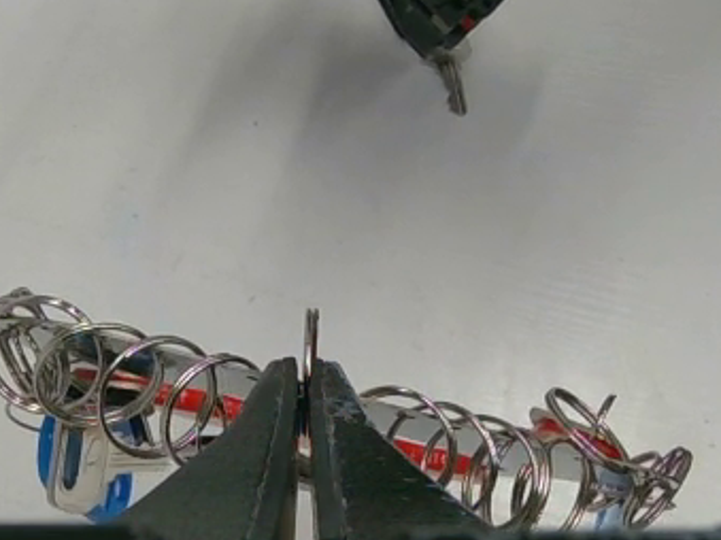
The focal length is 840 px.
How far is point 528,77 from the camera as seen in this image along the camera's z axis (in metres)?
0.416

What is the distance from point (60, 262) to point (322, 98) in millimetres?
155

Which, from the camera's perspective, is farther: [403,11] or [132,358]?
[403,11]

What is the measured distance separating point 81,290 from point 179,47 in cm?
14.9

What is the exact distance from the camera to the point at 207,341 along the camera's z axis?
14.78 inches

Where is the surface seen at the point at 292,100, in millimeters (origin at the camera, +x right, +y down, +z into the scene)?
(-35, -86, 429)

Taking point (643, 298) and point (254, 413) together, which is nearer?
point (254, 413)

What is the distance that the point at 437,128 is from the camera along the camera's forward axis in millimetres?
410

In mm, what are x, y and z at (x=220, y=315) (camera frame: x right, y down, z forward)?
(-65, 21, 380)

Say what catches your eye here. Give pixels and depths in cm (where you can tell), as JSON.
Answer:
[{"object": "key", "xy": [451, 83], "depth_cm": 41.8}, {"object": "keyring", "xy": [479, 441]}]

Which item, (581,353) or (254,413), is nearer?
(254,413)

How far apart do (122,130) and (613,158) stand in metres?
0.247

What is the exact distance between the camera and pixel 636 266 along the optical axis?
1.198 feet

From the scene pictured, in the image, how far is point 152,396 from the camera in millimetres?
146

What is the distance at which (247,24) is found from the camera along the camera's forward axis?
456 millimetres

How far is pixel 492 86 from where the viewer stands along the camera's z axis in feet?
1.366

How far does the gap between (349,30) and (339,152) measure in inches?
3.01

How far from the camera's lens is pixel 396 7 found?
0.386 m
